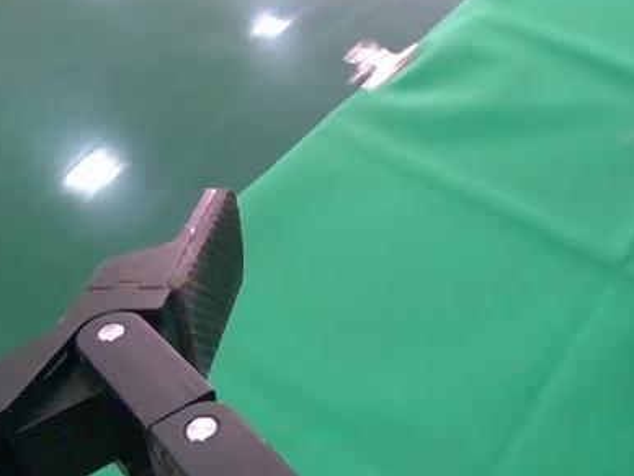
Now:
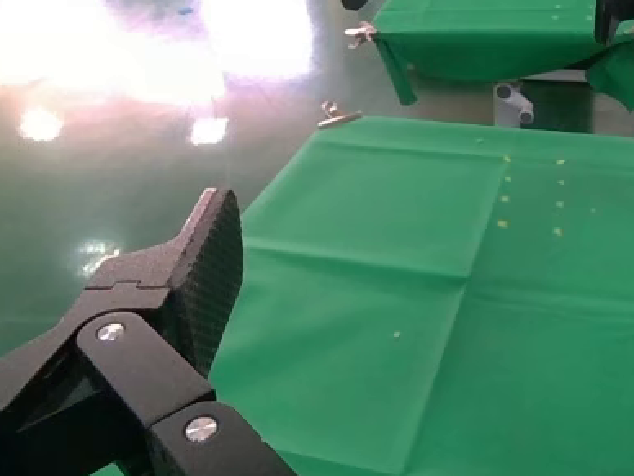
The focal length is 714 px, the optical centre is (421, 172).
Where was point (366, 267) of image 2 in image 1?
[609, 64]
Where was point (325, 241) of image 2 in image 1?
[570, 28]
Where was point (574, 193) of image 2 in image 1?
out of view
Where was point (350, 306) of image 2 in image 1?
[588, 97]
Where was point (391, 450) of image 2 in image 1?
[613, 239]
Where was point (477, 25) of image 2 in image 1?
out of view
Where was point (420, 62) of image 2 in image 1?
out of view
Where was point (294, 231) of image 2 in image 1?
[539, 11]
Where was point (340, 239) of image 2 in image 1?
[585, 31]
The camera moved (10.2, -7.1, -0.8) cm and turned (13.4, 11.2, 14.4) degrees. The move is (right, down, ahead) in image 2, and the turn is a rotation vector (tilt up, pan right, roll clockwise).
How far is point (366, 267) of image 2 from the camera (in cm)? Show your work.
Match in image 1: (609, 64)
Lens distortion: small
Without the rotation = (609, 64) rotated by (-13.4, -11.2, -14.4) degrees = (454, 207)
Disparity in x = 454 - 366 = 88 px
Pixels from centre = 454 - 421 = 33 px
Depth = (focal length × move right - pixels from centre × move ahead) / disparity = (714 × 10.2 - 33 × (-0.8)) / 88 = (7282.8 - (-26.4)) / 88 = 7309.2 / 88 = 83.1 cm
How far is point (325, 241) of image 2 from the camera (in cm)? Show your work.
Match in image 1: (570, 28)
Lens distortion: small
Without the rotation = (570, 28) rotated by (-13.4, -11.2, -14.4) degrees = (409, 183)
Disparity in x = 409 - 325 = 84 px
Pixels from centre = 409 - 421 = -12 px
Depth = (focal length × move right - pixels from centre × move ahead) / disparity = (714 × 10.2 - (-12) × (-0.8)) / 84 = (7282.8 - 9.6) / 84 = 7273.2 / 84 = 86.6 cm
